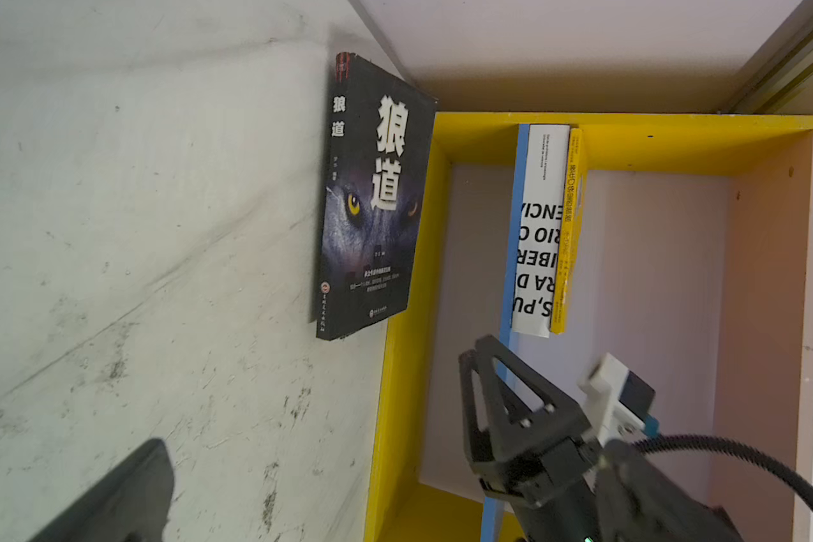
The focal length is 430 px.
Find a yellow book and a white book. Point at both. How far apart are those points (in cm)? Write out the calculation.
Yellow book: pixel (573, 195), depth ≈ 46.8 cm
White book: pixel (535, 256), depth ≈ 47.6 cm
Gap in the image plane ≈ 7.3 cm
Depth gap = 47.6 - 46.8 = 0.8 cm
Total distance = √(gap in the image plane² + depth gap²) = √(7.3² + 0.8²) = 7.3 cm
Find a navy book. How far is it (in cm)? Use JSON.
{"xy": [381, 115], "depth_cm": 37.1}
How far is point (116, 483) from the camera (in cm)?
7.9
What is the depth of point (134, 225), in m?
0.197
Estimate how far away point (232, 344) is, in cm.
26.6
